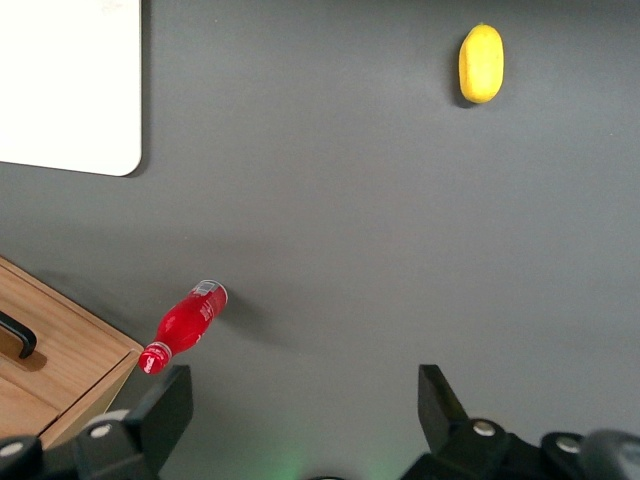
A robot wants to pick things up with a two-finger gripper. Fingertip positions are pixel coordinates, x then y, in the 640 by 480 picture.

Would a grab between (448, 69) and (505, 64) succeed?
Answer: Yes

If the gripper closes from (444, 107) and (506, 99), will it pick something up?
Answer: No

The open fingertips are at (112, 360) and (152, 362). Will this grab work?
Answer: No

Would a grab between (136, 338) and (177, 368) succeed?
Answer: Yes

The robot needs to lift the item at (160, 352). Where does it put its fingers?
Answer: [[144, 335], [178, 361]]

